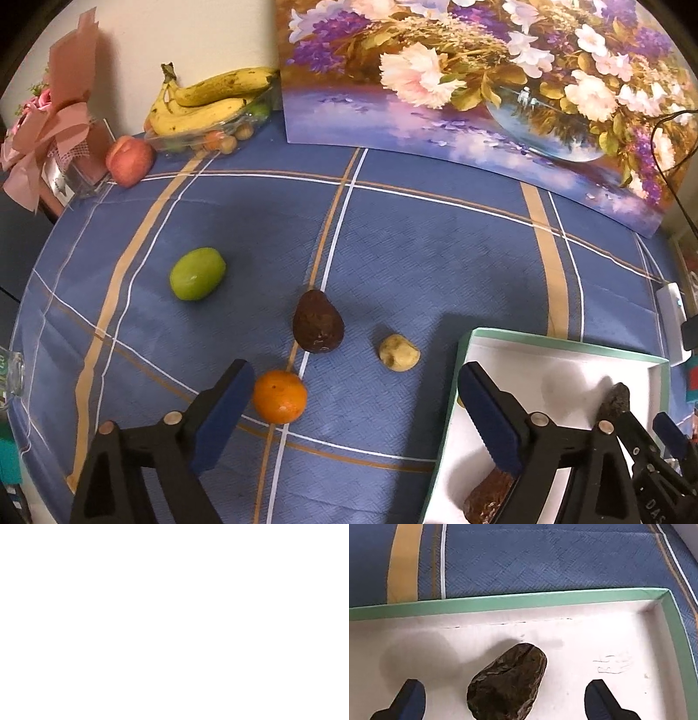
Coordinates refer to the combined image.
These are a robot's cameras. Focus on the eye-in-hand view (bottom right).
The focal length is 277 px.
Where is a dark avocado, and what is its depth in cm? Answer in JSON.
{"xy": [507, 685], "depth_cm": 14.1}
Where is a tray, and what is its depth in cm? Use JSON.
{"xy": [477, 602], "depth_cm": 17.1}
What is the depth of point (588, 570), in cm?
20.6
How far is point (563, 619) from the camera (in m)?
0.187
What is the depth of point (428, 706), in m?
0.167
